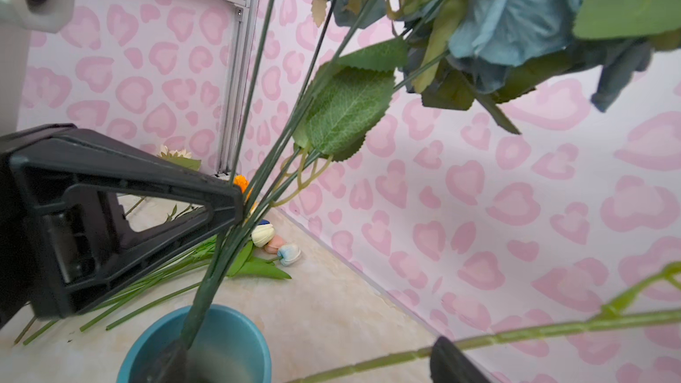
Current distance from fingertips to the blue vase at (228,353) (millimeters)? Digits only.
111
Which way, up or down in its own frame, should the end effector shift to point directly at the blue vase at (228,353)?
down
